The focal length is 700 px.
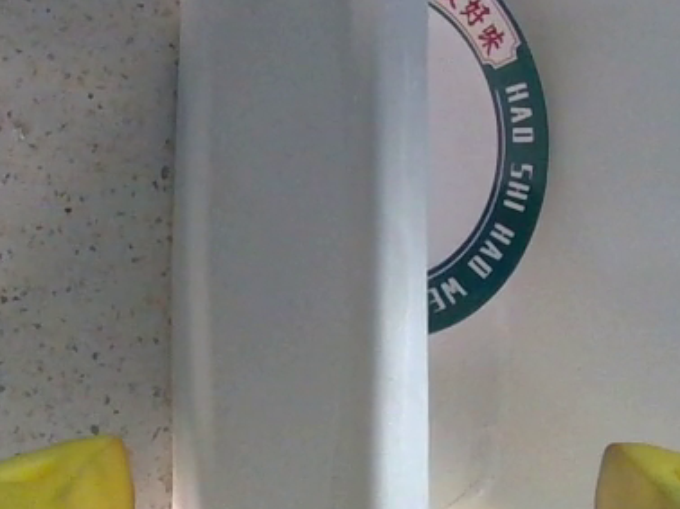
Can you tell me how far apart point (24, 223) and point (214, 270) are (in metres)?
0.08

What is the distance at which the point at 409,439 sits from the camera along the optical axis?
0.14m

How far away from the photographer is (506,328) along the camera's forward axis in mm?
394

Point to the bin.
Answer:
(299, 151)

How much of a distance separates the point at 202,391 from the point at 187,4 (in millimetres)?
153

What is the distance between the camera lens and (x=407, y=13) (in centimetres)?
13.6

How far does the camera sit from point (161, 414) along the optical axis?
11.41 inches

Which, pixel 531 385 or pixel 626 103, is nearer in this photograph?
pixel 626 103

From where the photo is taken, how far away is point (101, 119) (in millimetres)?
275

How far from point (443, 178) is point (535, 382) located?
0.13 meters

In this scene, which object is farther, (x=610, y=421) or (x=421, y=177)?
(x=610, y=421)

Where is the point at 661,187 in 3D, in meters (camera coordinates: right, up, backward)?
(0.150, 0.031, -0.321)

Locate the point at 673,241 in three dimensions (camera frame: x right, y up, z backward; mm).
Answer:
(154, 6, -319)

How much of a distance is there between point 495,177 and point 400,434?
22.5cm

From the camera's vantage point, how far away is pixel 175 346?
0.933 feet

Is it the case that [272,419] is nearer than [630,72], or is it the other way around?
[272,419]

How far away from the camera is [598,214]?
348mm

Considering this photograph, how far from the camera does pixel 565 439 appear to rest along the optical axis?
37.0 cm
